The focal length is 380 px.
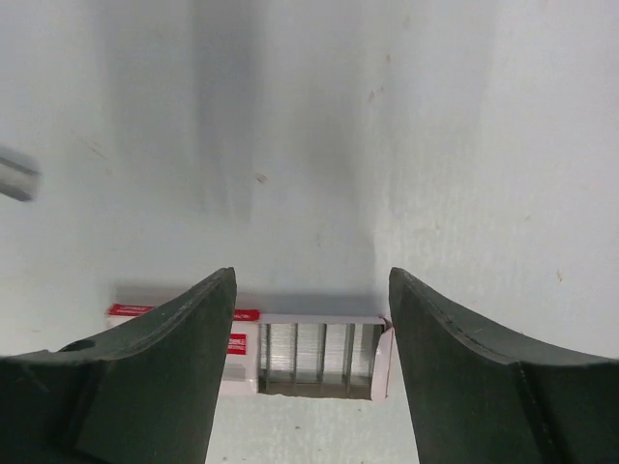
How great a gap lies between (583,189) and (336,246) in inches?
4.32

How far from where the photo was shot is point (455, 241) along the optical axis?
0.544ft

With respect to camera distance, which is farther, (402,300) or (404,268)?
(404,268)

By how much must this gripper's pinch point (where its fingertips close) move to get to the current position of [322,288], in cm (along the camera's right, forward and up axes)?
(0.5, 2.1, -0.7)

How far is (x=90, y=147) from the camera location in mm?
157

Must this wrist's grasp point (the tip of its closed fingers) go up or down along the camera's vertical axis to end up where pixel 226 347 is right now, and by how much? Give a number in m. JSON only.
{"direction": "down", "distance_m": 0.024}

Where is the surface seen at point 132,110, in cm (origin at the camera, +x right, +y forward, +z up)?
(-7.5, 15.4, 5.1)

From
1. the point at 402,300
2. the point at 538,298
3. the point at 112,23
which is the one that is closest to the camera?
the point at 402,300

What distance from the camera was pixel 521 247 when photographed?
16.7 centimetres

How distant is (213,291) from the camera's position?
4.69 inches

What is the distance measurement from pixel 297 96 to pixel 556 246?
13.1cm

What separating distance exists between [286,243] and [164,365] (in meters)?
0.090

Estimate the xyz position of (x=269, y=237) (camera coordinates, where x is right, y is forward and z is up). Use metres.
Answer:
(-0.019, 0.165, -0.001)

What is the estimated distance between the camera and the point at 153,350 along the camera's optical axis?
0.076 metres

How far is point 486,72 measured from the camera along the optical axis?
0.151m

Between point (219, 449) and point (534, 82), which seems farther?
point (219, 449)

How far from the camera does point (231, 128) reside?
0.155 m

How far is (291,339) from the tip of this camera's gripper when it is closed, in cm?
3.9

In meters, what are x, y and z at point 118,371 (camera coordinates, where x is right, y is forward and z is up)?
(-0.033, 0.062, -0.023)

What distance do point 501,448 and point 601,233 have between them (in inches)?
5.64

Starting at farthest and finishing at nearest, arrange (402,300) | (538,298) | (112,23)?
(538,298) → (112,23) → (402,300)

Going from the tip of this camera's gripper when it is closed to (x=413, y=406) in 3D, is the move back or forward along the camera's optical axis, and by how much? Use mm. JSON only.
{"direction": "back", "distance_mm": 35}

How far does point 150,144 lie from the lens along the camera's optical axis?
0.514 ft

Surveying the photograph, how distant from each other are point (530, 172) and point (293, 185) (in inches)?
3.98

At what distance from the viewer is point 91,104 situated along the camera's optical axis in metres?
0.154

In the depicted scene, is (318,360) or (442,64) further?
(318,360)

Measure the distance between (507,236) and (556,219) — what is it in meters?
0.023
